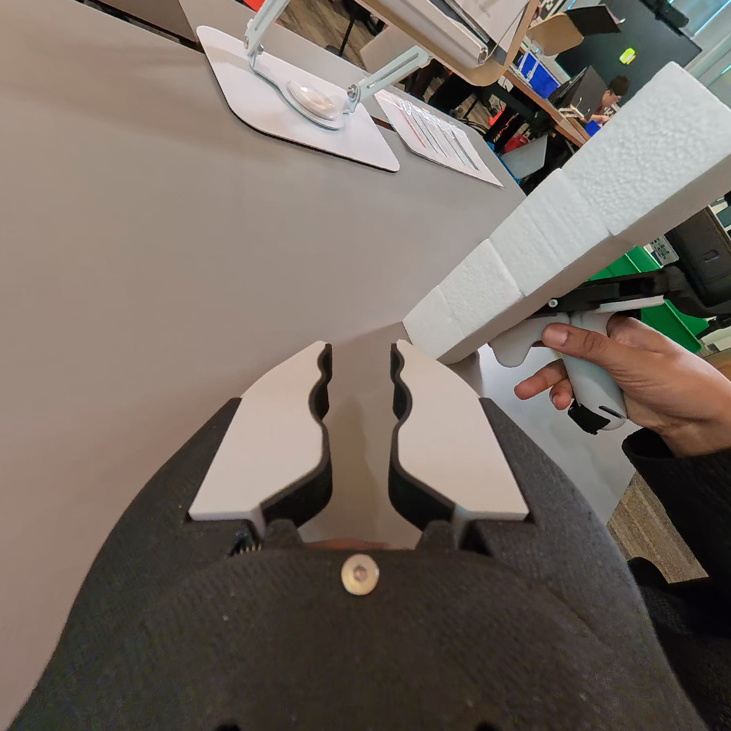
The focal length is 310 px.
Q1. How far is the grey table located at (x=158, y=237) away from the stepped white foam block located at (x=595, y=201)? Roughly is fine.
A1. Best guess: 10 inches.

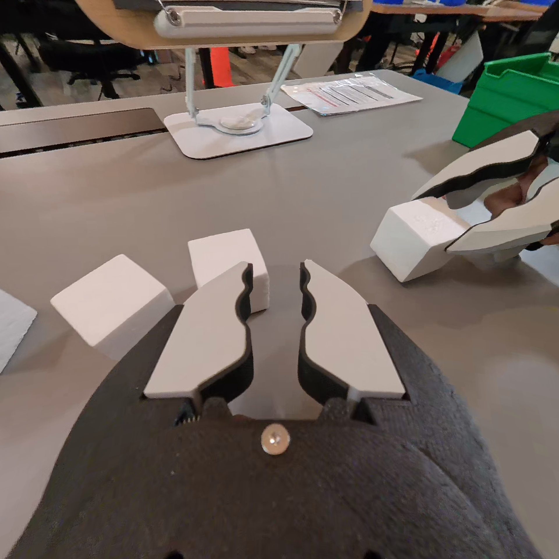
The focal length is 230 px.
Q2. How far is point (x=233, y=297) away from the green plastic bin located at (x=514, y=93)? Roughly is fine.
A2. Best guess: 20 inches.

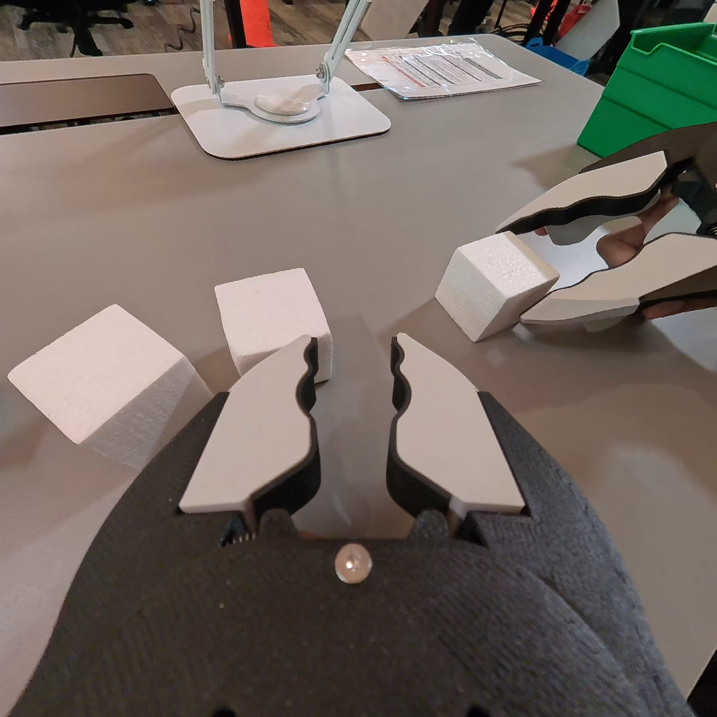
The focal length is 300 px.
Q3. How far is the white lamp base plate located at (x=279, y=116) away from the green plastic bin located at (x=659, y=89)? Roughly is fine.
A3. Best guess: 16 inches.

